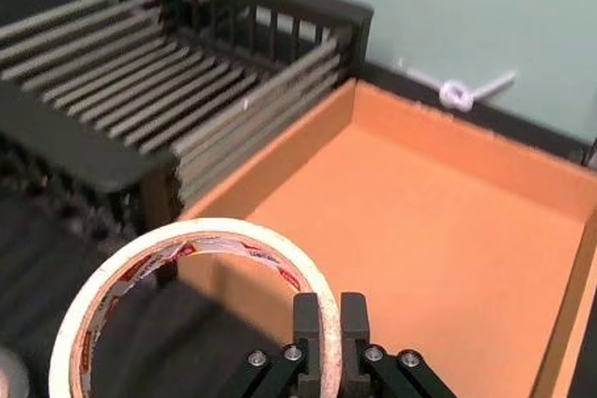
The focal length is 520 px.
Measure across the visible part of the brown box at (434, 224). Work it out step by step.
Real size ≈ 20.5 cm
Opposite edges: (293, 125), (584, 329)
Apparent size = √((584 - 293)² + (329 - 125)²) = 355 px
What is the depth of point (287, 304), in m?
0.243
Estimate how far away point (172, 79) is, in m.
0.452
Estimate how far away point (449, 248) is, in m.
0.326
